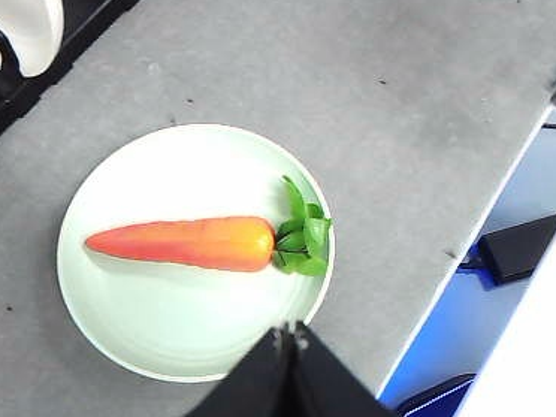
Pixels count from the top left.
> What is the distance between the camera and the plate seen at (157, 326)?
49.4 cm
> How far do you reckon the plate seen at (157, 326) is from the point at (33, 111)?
22.1 cm
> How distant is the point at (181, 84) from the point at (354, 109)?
15.0 cm
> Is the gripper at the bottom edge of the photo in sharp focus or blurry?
Blurry
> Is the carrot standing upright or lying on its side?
Lying on its side
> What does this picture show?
An orange carrot with green leaves lies on a pale round plate on a grey surface, seen from above with a dark gripper at the bottom edge.
